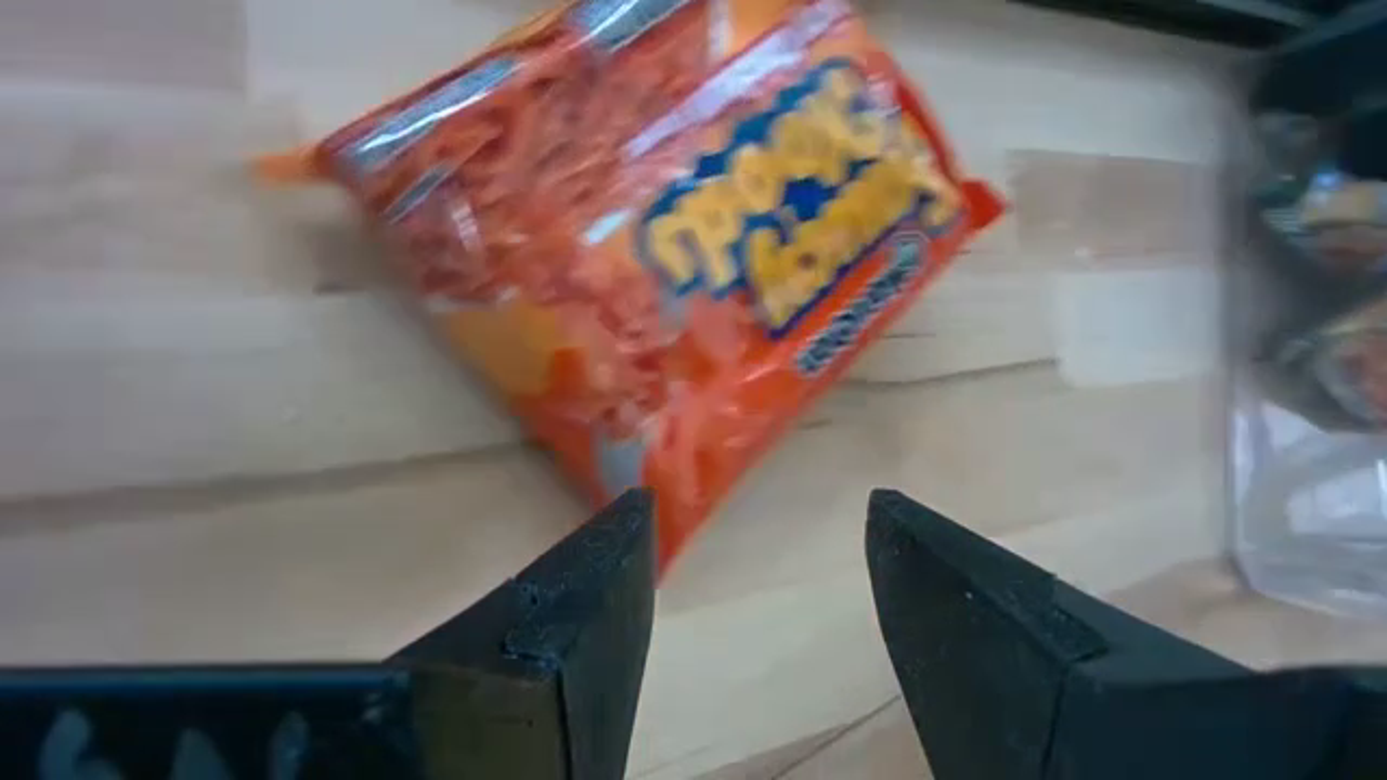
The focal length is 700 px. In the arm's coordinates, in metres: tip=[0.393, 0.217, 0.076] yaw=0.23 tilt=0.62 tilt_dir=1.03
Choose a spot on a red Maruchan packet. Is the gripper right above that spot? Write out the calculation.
Red Maruchan packet: pixel (672, 198)
Spot straight below the gripper: (604, 494)
Error right in the image ~ 0.002 m
Error up in the image ~ 0.065 m
Image right, in the arm's axes = (cos(yaw), sin(yaw)) = (cos(0.23), sin(0.23)) = (0.974, 0.228)
Image up, in the arm's axes = (-sin(yaw), cos(yaw)) = (-0.228, 0.974)
Move = error right * image right + error up * image up = 0.002 * (0.974, 0.228) + 0.065 * (-0.228, 0.974) = (-0.013, 0.064) m
Goal = tip + move = (0.393, 0.217) + (-0.013, 0.064) = (0.380, 0.281) m
Distance to move = sqrt((-0.013)**2 + 0.064**2) = 0.065 m
Lined up (within 0.02 m)? 0.065 >= 0.02, so no
